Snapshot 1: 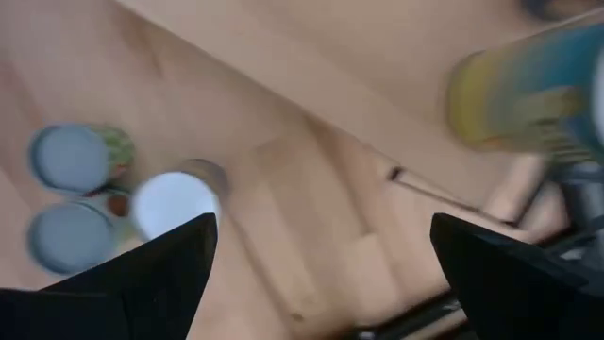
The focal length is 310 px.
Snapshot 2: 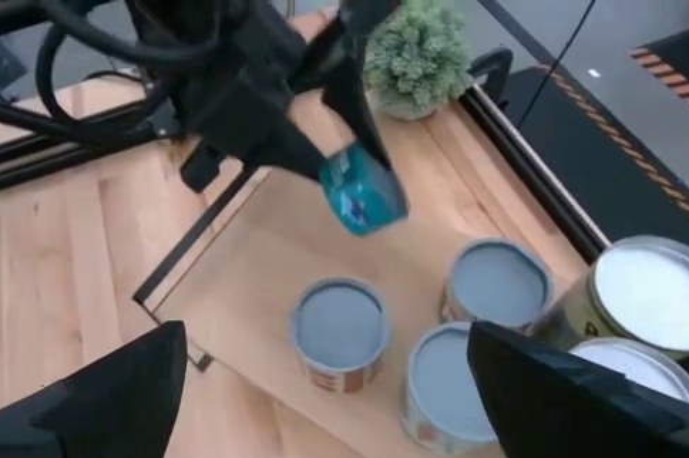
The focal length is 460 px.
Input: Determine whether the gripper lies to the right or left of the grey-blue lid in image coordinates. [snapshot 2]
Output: Left.
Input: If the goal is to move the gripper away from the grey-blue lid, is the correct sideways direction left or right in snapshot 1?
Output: Right.
